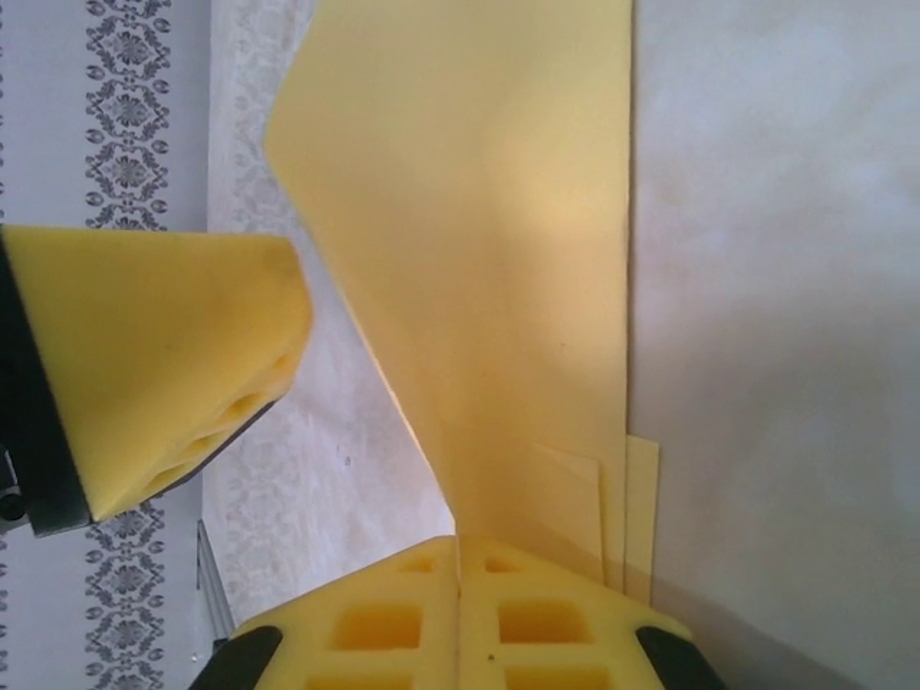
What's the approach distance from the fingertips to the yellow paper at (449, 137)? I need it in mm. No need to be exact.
Approx. 59 millimeters
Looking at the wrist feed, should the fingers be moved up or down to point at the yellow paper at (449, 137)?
Up
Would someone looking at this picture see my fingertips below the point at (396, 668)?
No
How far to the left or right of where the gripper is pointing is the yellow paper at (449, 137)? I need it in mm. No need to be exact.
Left by 3 millimeters
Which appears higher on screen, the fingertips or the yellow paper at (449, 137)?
The yellow paper at (449, 137)
